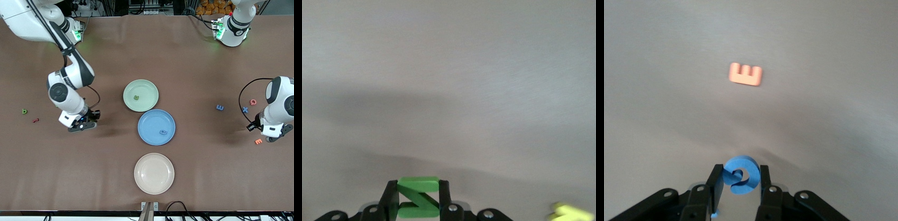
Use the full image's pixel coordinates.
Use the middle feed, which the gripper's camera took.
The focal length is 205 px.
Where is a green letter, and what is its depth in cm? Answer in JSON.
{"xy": [418, 198], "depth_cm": 15.7}
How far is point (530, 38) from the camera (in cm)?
19.4
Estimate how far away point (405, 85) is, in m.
0.205
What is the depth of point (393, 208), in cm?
13.6
